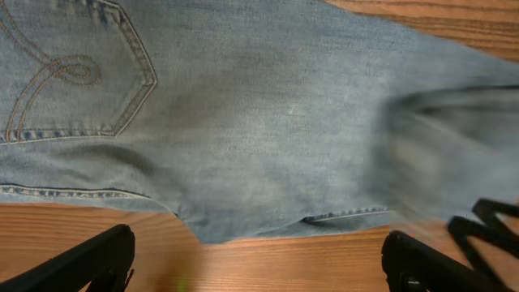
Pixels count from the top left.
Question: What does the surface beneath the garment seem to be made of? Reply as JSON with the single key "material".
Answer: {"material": "wood"}

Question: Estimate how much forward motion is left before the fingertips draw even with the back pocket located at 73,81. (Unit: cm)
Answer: 15.1

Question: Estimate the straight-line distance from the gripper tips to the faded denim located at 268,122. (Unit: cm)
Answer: 17.5

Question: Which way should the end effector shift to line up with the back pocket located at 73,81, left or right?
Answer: left

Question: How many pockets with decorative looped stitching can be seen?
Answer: Just one

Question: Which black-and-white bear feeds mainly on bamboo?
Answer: The giant panda

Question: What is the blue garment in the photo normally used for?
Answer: It is worn as clothing to cover the legs.

